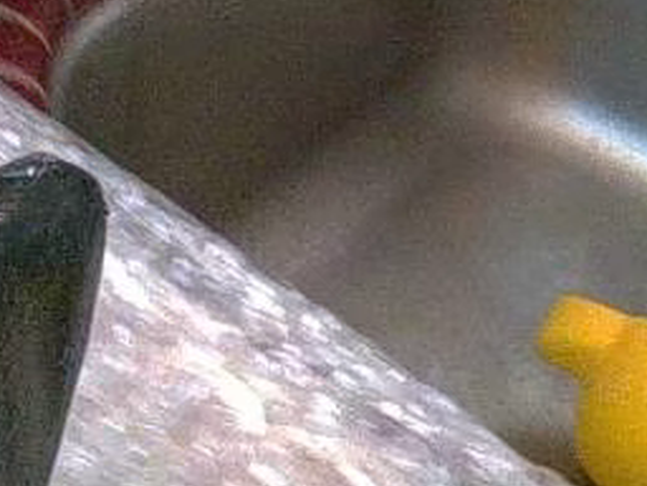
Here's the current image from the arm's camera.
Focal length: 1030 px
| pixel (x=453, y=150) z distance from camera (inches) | 17.4 |
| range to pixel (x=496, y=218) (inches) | 16.8 |
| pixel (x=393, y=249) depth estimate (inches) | 15.9 |
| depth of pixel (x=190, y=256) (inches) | 6.2 |
